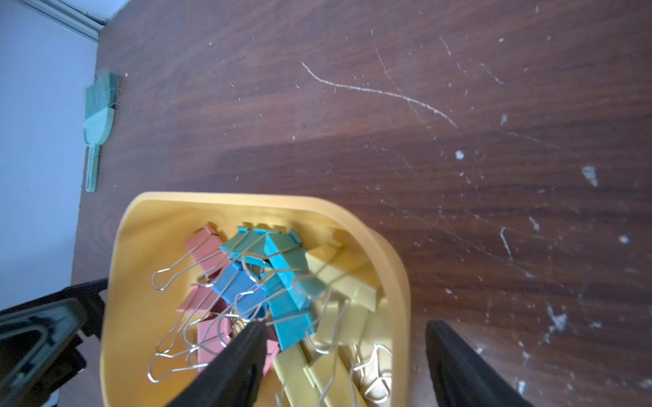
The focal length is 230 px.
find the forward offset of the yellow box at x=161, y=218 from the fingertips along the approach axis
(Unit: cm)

12.6 centimeters

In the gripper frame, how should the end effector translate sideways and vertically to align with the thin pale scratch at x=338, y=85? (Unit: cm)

right by 0.1 centimeters; up by 8.6 centimeters

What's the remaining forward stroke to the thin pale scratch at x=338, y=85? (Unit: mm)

144 millimeters

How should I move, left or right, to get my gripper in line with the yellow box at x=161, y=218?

left

